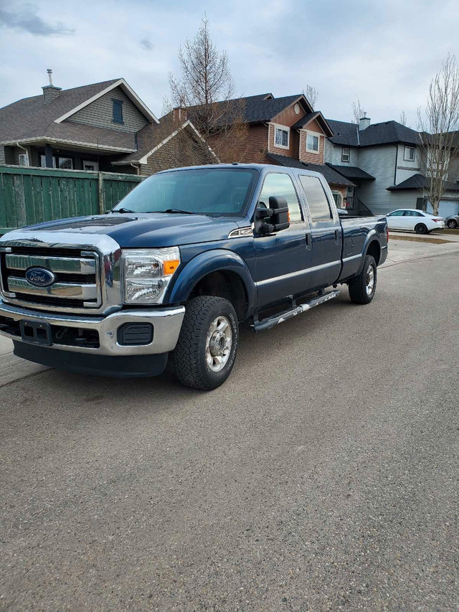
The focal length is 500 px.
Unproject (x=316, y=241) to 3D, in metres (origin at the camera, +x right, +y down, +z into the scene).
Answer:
(1.08, -0.80, 6.14)

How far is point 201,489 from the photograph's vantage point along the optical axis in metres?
2.97

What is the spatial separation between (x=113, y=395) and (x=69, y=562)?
2.11 metres

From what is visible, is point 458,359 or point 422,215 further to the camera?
point 422,215

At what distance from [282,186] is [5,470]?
4081 millimetres

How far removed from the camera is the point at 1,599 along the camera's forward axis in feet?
7.04

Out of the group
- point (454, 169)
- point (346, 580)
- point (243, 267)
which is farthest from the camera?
point (454, 169)

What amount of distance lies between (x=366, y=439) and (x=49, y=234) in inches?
115

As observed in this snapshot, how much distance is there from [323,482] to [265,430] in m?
0.79

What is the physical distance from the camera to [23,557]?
2.40 metres

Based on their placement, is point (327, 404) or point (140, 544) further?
point (327, 404)

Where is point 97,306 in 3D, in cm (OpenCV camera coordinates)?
(-102, 0, 384)

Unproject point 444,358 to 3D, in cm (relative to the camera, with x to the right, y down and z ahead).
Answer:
(237, 58, 548)

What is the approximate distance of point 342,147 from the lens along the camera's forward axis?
41500 mm

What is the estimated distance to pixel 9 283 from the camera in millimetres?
4289

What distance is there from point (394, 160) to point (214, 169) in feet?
128

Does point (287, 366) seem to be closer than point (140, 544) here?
No

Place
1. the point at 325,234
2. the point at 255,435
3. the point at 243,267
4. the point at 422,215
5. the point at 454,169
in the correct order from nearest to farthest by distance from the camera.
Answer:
the point at 255,435 → the point at 243,267 → the point at 325,234 → the point at 422,215 → the point at 454,169

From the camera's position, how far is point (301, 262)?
228 inches

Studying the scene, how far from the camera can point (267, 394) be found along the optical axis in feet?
14.7

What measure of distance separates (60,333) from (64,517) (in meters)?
1.66

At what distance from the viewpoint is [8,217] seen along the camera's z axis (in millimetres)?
8797

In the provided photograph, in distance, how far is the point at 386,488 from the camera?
9.77 feet
